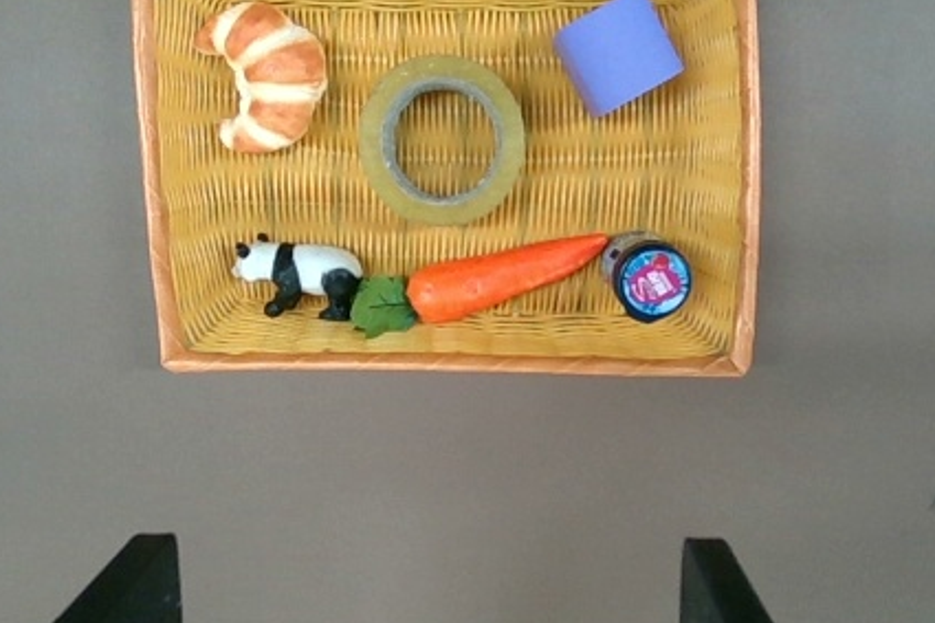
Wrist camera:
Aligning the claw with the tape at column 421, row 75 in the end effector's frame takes 32 millimeters left and 152 millimeters up.
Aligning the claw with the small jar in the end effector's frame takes 112 millimeters right and 23 millimeters up.
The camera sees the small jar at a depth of 527 millimeters.
